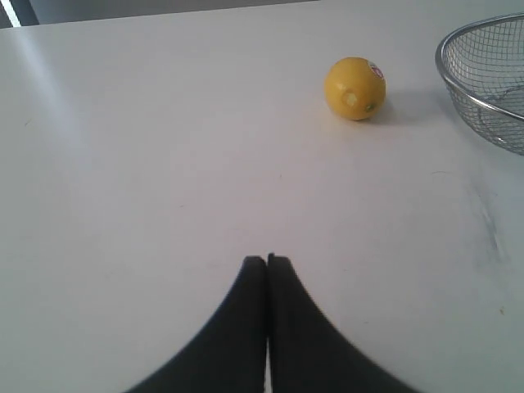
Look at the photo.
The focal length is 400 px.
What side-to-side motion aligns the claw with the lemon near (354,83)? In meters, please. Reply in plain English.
Compared with the fingertips, the lemon near (354,83) sits off to the side by 0.082 m to the right.

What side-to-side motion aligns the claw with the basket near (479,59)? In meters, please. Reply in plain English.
Compared with the fingertips, the basket near (479,59) sits off to the side by 0.217 m to the right.

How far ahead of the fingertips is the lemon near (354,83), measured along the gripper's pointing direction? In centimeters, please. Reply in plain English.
For the fingertips to be even with the lemon near (354,83), the arm must advance 27.2 cm.

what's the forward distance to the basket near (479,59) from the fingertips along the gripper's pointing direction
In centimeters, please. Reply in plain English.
The fingertips would draw even with the basket near (479,59) after a forward move of 32.3 cm.

